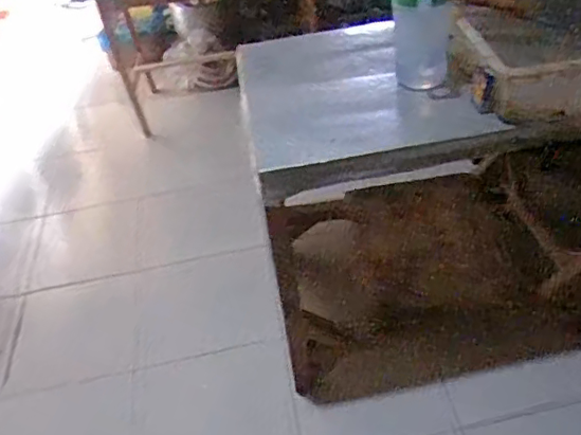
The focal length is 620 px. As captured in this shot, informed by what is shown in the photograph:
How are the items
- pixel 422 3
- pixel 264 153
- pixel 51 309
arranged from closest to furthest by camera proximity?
pixel 422 3 → pixel 264 153 → pixel 51 309

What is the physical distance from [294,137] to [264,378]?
673 millimetres

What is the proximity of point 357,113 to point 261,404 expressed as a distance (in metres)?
0.808

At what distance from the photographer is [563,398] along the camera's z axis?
1.685 meters

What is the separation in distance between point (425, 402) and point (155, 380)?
0.728m

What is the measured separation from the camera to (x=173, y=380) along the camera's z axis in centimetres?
167.5

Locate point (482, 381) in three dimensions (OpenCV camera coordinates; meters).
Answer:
(0.522, 0.447, 1.663)

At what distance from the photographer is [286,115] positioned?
1418mm

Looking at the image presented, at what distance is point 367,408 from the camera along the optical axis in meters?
1.655

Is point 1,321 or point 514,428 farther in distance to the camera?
point 1,321

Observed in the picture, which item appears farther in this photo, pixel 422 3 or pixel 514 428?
pixel 514 428

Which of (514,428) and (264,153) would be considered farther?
(514,428)

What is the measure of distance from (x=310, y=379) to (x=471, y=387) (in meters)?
0.442

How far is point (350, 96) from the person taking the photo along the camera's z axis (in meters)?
1.428

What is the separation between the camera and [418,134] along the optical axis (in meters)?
1.457

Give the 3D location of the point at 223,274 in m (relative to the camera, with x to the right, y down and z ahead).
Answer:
(-0.215, 0.186, 2.049)

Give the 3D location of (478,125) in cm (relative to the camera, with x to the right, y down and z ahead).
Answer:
(44.7, -21.9, 143.5)

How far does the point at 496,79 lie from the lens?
125.8cm

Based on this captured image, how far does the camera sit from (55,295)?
202.4 centimetres

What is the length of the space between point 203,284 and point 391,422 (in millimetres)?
757

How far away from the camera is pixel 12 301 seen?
2071 millimetres

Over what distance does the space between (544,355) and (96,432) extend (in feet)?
3.958

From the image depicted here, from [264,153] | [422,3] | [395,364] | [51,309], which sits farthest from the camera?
[51,309]
